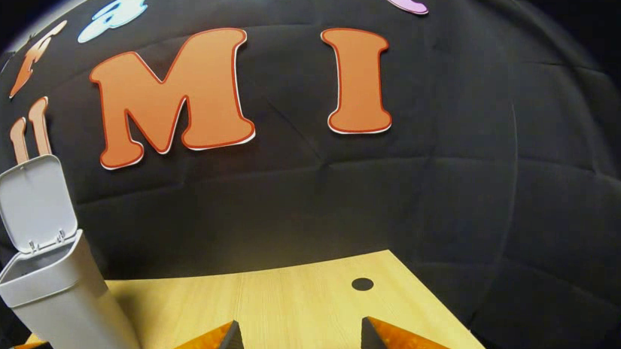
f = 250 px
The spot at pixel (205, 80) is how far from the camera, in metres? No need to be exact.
around 0.41 metres
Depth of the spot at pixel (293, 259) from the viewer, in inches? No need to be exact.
around 23 inches
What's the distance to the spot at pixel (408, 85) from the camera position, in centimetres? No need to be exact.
around 50 centimetres
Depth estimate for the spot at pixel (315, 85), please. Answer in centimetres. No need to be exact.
around 46 centimetres
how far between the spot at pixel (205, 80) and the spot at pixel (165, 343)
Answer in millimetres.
around 611 millimetres
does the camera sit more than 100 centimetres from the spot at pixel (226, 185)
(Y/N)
N
